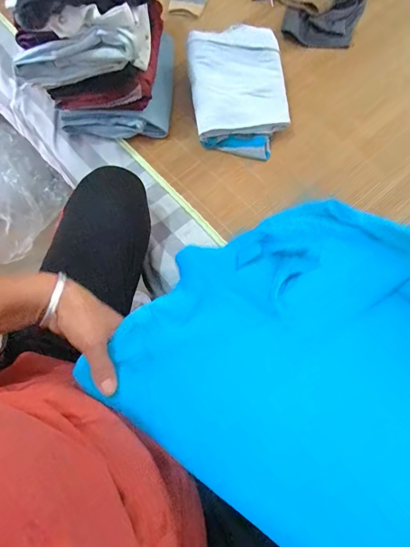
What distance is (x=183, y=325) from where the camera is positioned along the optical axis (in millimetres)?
451

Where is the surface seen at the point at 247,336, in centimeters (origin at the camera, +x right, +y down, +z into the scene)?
(6.2, 9.1, 49.0)

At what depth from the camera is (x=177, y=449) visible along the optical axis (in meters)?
0.369

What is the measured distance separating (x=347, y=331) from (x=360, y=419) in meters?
0.124

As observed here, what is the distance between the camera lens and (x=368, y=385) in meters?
0.481

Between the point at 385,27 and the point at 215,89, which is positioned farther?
the point at 385,27

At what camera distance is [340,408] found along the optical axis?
46.1 centimetres

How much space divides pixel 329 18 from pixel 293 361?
2.385ft

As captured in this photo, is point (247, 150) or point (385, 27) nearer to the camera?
point (247, 150)

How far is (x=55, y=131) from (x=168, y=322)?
48.1 cm

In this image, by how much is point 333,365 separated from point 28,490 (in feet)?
1.362

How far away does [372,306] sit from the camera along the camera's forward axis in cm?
52.9

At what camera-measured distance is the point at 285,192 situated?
0.624 m

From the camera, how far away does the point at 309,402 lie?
18.10 inches

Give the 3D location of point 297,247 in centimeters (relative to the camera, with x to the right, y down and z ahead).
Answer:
(15.4, -4.3, 56.2)

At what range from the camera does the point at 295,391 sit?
1.526 ft

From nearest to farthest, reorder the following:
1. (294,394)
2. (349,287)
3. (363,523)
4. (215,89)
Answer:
(363,523) → (294,394) → (349,287) → (215,89)

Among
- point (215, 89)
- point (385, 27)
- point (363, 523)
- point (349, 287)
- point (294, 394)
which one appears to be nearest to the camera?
point (363, 523)

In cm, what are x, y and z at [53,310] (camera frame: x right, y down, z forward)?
(-16.0, 3.9, 35.7)

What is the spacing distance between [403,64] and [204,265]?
2.048 feet

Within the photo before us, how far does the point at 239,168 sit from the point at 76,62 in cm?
32.2

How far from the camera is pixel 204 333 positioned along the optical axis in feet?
1.524

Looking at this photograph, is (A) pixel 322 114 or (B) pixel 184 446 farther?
(A) pixel 322 114
